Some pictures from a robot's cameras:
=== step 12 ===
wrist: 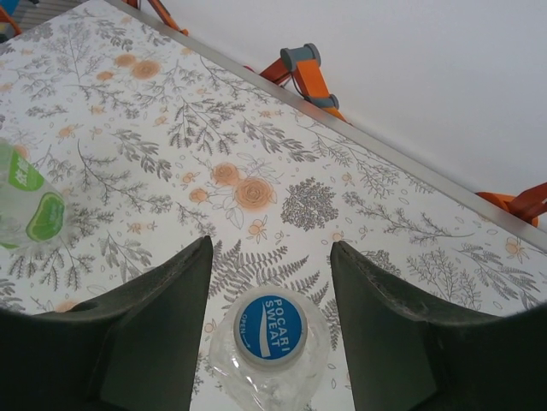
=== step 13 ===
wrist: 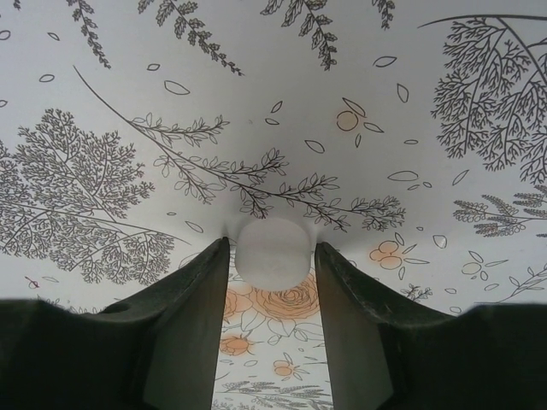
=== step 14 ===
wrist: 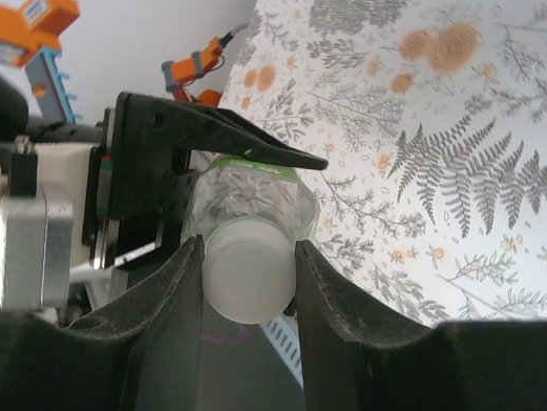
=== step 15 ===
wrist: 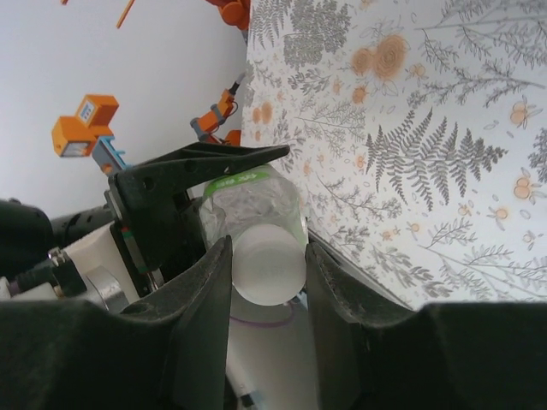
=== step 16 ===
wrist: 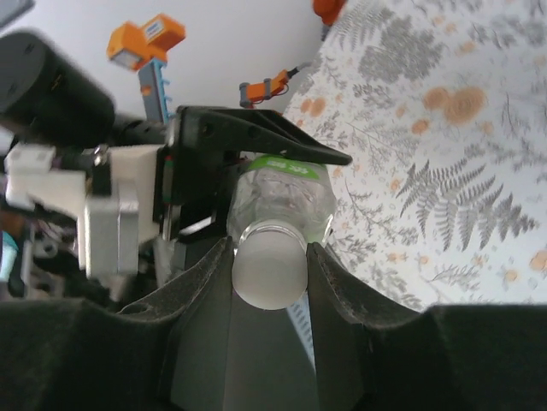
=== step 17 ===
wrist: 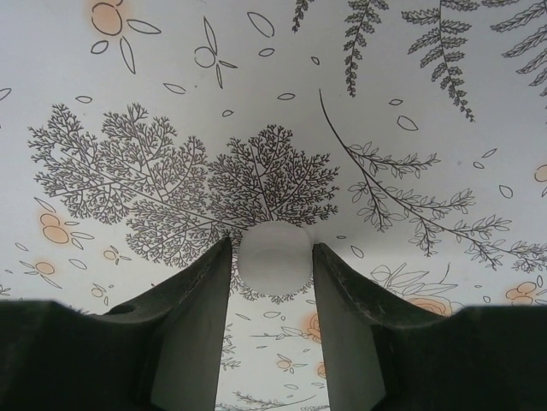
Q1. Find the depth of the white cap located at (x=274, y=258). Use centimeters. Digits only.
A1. 14.1

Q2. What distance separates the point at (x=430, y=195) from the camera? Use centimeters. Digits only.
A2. 13.3

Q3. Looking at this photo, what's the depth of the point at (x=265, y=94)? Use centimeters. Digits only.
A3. 11.5

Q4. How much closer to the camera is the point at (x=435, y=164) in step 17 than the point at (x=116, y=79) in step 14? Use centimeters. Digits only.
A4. 52.2

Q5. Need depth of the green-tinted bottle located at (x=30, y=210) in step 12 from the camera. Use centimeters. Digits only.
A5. 27.6

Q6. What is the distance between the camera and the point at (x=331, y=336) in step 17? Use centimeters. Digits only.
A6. 9.9

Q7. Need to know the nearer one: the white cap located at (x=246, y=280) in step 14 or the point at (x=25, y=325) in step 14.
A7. point at (x=25, y=325) in step 14

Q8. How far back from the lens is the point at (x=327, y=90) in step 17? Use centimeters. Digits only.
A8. 11.3

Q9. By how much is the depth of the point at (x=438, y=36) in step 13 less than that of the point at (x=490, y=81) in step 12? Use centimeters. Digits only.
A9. 18.9

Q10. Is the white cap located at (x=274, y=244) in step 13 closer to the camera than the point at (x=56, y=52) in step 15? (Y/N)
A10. Y

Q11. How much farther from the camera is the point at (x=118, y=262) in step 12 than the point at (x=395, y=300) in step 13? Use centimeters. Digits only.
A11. 23.8

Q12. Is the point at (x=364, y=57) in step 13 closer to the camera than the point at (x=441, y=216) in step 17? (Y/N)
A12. Y

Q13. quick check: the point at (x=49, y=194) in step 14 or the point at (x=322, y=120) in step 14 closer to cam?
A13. point at (x=49, y=194) in step 14

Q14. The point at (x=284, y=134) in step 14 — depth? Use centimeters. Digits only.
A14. 55.4

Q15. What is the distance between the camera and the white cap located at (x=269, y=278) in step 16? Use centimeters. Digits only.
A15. 13.8

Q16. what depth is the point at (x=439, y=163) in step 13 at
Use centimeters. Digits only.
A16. 12.3

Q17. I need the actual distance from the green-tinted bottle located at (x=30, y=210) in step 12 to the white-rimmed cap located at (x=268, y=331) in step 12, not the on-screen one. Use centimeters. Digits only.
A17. 25.2

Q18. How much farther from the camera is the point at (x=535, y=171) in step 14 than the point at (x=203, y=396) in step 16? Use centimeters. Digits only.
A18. 23.7

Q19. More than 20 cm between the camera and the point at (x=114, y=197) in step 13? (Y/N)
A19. N

